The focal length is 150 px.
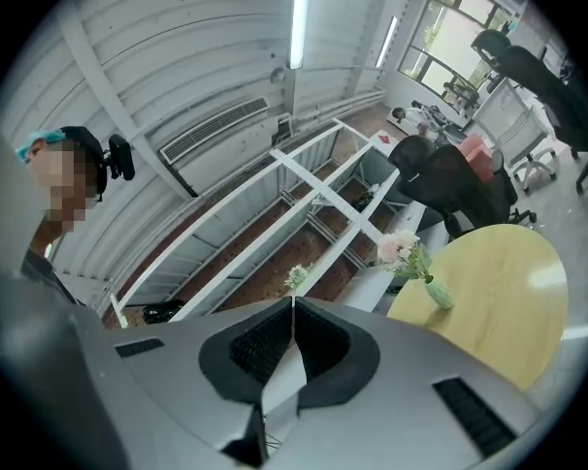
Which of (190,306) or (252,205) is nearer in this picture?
(190,306)

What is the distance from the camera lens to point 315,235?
167.8 cm

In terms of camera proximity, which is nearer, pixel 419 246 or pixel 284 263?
pixel 419 246

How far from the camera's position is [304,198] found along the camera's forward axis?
1080mm

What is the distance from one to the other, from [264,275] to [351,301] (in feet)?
2.948

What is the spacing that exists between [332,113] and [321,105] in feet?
1.371

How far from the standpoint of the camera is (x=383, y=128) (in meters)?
2.614

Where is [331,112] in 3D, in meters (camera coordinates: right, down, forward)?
(0.684, -2.236, 2.152)

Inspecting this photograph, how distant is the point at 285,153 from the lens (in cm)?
206.5

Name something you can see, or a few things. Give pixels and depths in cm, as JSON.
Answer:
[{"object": "flowers", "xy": [403, 248], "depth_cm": 32.8}]

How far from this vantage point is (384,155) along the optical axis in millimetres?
1411

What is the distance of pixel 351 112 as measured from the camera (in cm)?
264.7

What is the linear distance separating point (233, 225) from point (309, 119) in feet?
6.722

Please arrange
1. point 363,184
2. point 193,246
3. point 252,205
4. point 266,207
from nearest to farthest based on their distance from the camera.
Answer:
point 193,246 < point 252,205 < point 266,207 < point 363,184

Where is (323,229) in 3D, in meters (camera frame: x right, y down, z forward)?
(0.329, -0.064, 1.609)

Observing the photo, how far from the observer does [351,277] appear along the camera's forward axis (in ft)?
5.118

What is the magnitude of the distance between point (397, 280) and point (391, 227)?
653mm

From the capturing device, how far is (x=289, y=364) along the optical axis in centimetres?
96.9
